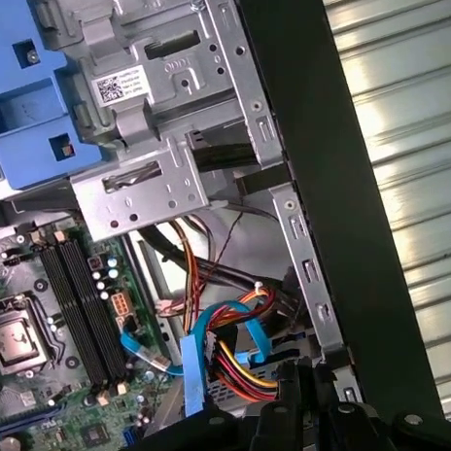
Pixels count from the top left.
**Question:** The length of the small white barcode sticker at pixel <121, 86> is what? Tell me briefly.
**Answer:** Roughly 1.0in.

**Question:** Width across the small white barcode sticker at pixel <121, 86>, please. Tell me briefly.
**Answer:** I'd put it at 0.5in.

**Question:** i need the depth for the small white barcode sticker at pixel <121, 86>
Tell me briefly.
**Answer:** That's 7.1in.

